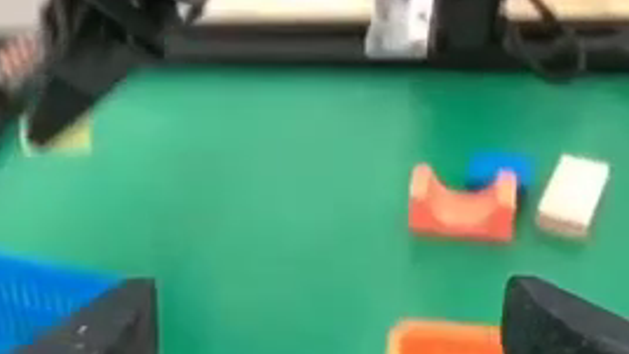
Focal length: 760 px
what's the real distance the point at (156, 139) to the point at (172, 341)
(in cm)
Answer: 20.8
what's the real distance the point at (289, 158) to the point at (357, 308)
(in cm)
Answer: 15.4
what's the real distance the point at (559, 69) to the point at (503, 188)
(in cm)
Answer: 19.2
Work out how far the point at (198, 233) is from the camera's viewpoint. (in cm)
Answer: 48.4
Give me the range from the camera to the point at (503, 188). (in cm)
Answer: 45.7
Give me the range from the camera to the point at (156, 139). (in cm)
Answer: 57.7
